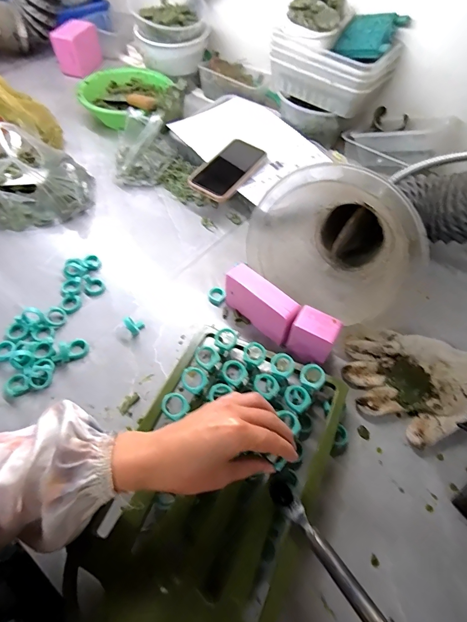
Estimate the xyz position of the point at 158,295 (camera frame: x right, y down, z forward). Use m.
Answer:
(-0.114, -0.024, 0.544)

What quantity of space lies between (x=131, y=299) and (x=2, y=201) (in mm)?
266

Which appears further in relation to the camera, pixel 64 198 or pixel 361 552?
pixel 64 198

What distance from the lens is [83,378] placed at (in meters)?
0.467

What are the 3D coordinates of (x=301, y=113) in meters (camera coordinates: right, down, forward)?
(0.138, -0.404, 0.731)

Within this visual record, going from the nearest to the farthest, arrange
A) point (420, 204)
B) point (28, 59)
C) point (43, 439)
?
point (43, 439), point (420, 204), point (28, 59)

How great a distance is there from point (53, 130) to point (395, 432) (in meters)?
0.811

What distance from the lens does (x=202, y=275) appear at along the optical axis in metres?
0.572

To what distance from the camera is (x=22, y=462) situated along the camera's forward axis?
0.910 feet

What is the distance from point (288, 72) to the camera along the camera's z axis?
0.691m

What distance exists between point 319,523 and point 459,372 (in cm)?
27.6

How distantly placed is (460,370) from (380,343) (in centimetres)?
10.5

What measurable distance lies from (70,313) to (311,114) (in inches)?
23.49

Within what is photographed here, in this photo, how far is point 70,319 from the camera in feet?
1.683

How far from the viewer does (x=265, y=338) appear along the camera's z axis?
1.689 ft

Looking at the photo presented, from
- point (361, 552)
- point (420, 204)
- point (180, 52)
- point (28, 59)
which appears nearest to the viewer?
point (361, 552)

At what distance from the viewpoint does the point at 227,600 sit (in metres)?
0.306

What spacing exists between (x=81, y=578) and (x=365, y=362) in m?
0.397

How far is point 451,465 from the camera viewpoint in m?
0.429

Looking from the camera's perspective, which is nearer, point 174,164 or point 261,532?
point 261,532

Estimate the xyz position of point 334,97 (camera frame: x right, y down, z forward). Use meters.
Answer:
(0.190, -0.401, 0.671)

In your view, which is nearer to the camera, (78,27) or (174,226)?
(174,226)

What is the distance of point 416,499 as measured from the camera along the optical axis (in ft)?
1.314
